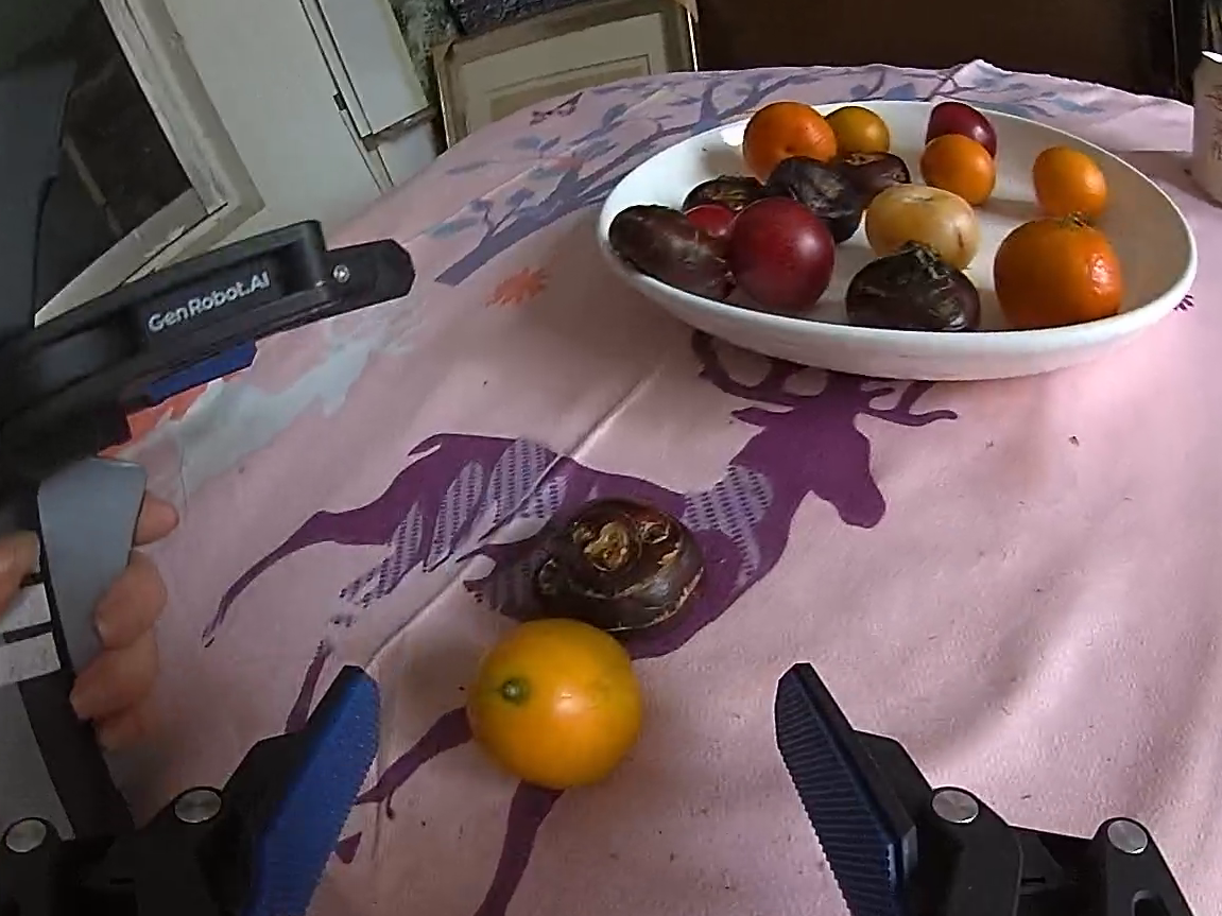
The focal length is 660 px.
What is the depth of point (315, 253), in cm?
12.6
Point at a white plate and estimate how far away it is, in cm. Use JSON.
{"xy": [892, 353], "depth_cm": 15.5}
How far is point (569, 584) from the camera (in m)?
0.152
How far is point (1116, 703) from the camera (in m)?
0.105
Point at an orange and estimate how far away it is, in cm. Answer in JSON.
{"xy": [555, 698], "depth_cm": 12.2}
